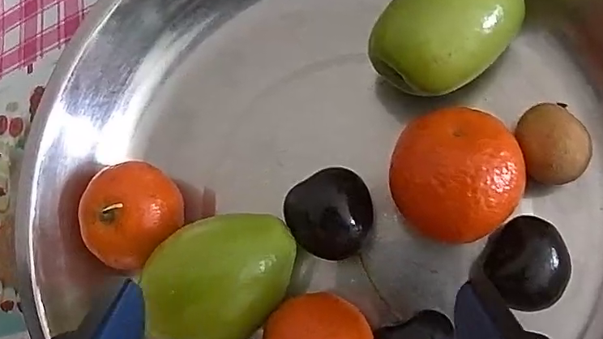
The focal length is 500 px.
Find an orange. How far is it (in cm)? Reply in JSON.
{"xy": [458, 177], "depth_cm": 12.7}
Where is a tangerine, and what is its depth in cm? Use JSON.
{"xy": [129, 210], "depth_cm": 15.1}
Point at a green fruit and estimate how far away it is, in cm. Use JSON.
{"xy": [210, 286], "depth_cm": 13.5}
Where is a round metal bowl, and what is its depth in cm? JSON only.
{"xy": [224, 67], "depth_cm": 18.5}
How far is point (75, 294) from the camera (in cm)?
15.7
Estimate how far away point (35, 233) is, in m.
0.154
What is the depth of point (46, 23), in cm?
21.5
